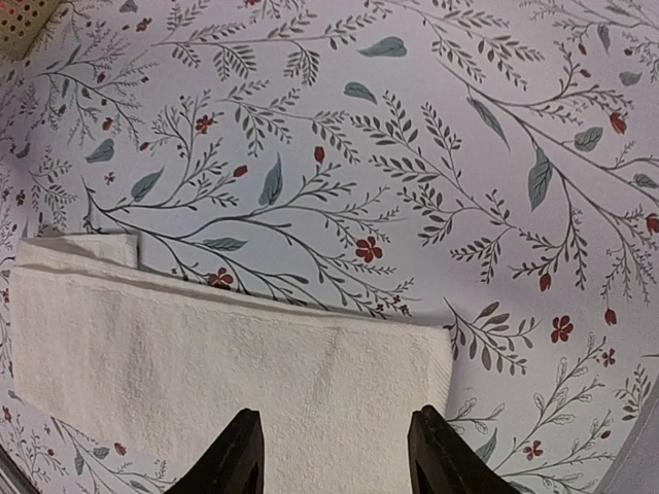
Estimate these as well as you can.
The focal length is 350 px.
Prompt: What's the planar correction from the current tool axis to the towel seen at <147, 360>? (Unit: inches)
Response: 4.9 left and 2.8 down

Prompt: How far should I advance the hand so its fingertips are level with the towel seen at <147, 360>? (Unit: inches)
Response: 3.6

